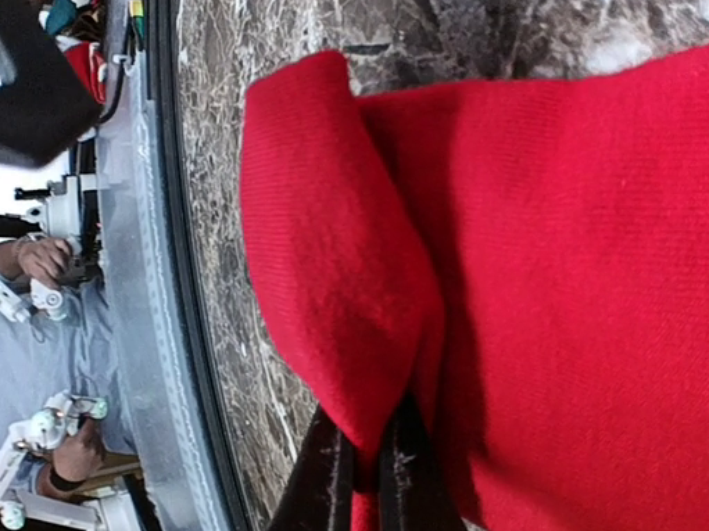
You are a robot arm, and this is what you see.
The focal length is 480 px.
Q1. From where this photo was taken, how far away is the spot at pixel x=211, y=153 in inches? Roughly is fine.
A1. 7 in

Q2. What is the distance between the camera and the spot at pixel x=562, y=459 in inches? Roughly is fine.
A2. 2 in

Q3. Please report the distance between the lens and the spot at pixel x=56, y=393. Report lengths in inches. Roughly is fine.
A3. 33 in

